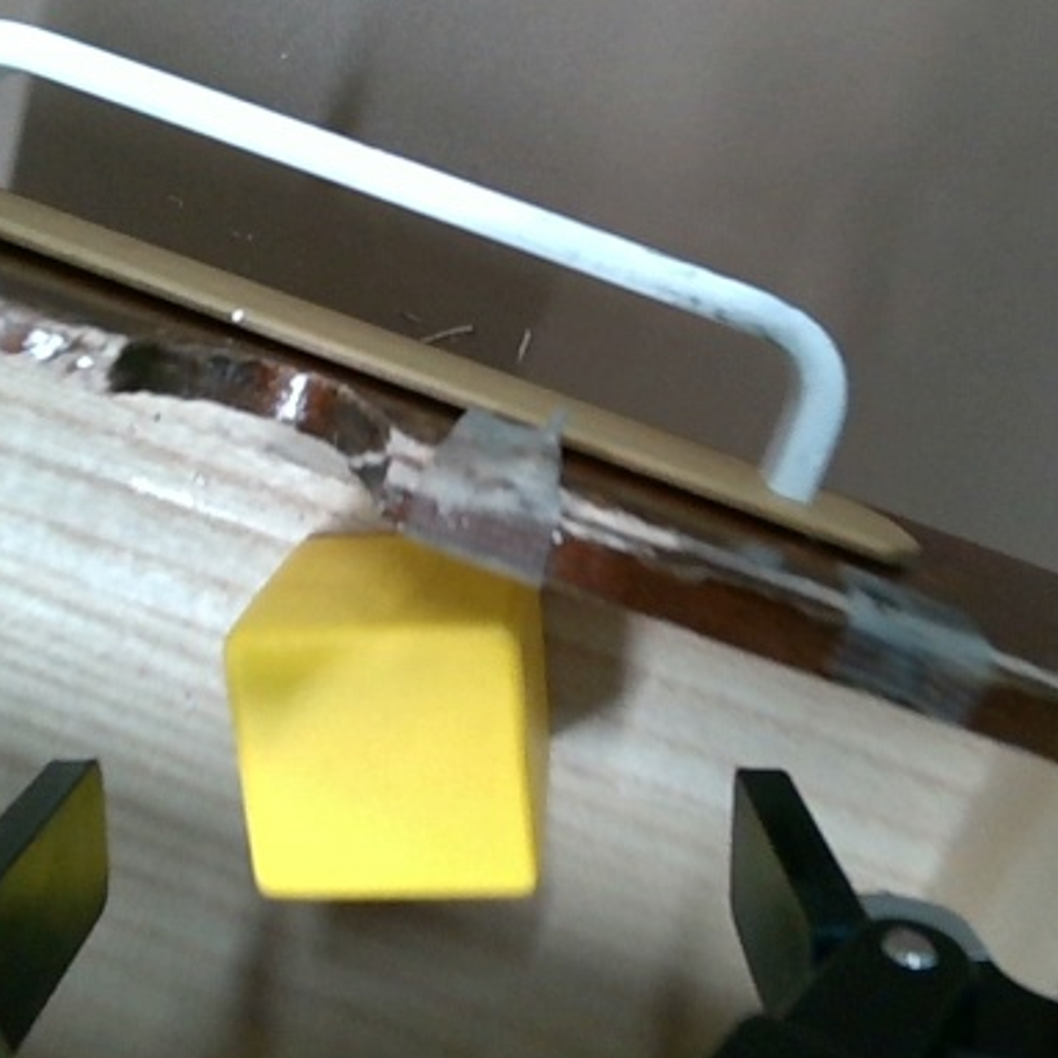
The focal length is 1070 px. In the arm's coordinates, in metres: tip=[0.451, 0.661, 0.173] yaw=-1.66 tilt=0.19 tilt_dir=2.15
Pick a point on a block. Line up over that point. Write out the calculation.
Block: at (388, 716)
Spot straight below the gripper: (438, 765)
Gap right in the picture ≈ -0.008 m
Gap up in the picture ≈ 0.008 m
Picture right, in the arm's axes = (cos(yaw), sin(yaw)) = (cos(-1.66), sin(-1.66)) = (-0.089, -0.996)
Picture up, in the arm's axes = (-sin(yaw), cos(yaw)) = (0.996, -0.089)
Move = gap right · picture right + gap up · picture up = -0.008 · (-0.089, -0.996) + 0.008 · (0.996, -0.089) = (0.009, 0.007) m
Goal = tip + move = (0.451, 0.661) + (0.009, 0.007) = (0.460, 0.668) m
Distance to move = √(0.009² + 0.007²) = 0.011 m
Lined up to begin with (within 0.02 m)? 0.011 < 0.02, so yes
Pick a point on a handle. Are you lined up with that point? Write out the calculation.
Handle: at (418, 191)
Spot straight below the gripper: (438, 765)
Gap right in the picture ≈ -0.006 m
Gap up in the picture ≈ 0.090 m
Picture right, in the arm's axes = (cos(yaw), sin(yaw)) = (cos(-1.66), sin(-1.66)) = (-0.089, -0.996)
Picture up, in the arm's axes = (-sin(yaw), cos(yaw)) = (0.996, -0.089)
Move = gap right · picture right + gap up · picture up = -0.006 · (-0.089, -0.996) + 0.090 · (0.996, -0.089) = (0.090, -0.002) m
Goal = tip + move = (0.451, 0.661) + (0.090, -0.002) = (0.541, 0.659) m
Distance to move = √(0.090² + (-0.002)²) = 0.090 m
Lined up (within 0.02 m)? 0.090 ≥ 0.02, so no
